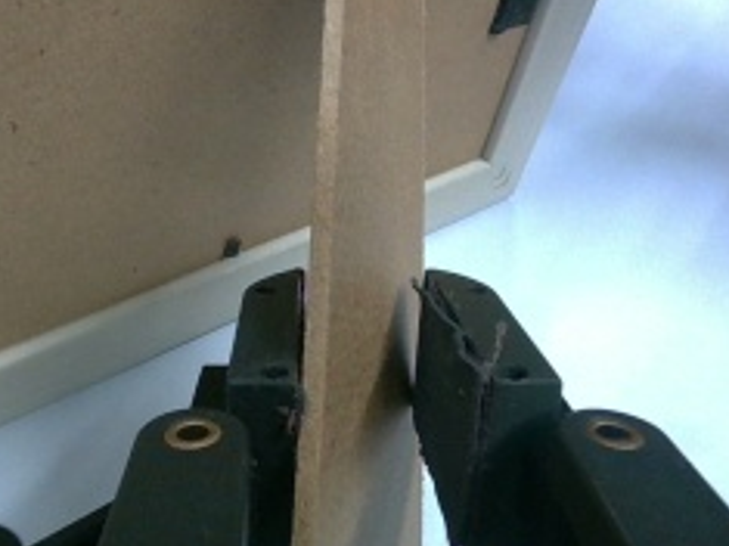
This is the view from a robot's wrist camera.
How far away does the hinged cardboard easel stand at (364, 246) sit from the point where this was shot (cm)? Digits only.

9.3

How far away does the spot at pixel (597, 212) sit from the point where this was shot (cm)? Digits only.

27.7

How far away does the spot at pixel (280, 249) sit from the point where this was shot (cm)? Digits only.

20.7

How far away does the spot at pixel (119, 44) sit from the point where this was shot (cm)? Digits only.

13.7

How far away does the spot at pixel (358, 516) sit from the point where this was shot (cm)? Digits only.

8.1

How far away does the spot at pixel (535, 426) sit from the point where this was shot (cm)? Digits only.

7.9

What is the distance between the hinged cardboard easel stand at (364, 246) and the spot at pixel (454, 237), measured point to point (cm)? Digits only.

16.1

